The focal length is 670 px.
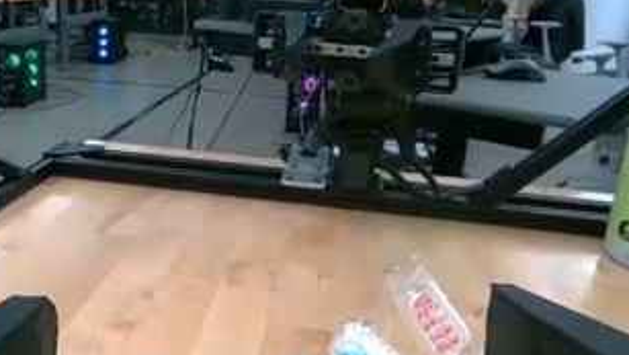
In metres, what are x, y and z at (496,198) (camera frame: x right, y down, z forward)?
(0.194, 0.023, 0.759)

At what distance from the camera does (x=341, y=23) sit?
1.950ft

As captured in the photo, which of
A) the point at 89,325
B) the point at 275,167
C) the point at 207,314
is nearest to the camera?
the point at 89,325

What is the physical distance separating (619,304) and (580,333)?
55.8 cm

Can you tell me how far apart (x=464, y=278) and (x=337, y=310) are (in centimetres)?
14.5

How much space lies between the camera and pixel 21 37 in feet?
15.50

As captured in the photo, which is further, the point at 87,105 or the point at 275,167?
the point at 87,105

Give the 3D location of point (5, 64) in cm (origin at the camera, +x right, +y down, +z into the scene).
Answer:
(-227.2, -83.5, 460.9)

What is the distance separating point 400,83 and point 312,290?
0.604ft

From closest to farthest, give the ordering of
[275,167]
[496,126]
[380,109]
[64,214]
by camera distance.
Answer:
[64,214], [380,109], [275,167], [496,126]

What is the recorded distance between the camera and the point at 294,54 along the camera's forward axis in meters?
0.55

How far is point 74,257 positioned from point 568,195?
575mm

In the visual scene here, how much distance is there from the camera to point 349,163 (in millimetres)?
762

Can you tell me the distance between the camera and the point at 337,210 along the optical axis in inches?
29.72

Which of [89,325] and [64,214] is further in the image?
[64,214]

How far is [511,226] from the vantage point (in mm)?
756

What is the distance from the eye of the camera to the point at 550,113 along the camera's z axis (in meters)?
1.06

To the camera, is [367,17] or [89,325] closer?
[89,325]

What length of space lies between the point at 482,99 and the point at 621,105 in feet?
1.37

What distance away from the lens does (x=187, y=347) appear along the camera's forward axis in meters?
0.45

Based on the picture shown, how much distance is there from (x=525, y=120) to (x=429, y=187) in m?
0.35

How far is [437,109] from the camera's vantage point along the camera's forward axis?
3.700ft

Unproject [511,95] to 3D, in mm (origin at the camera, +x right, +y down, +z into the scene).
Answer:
(327, -139, 1197)
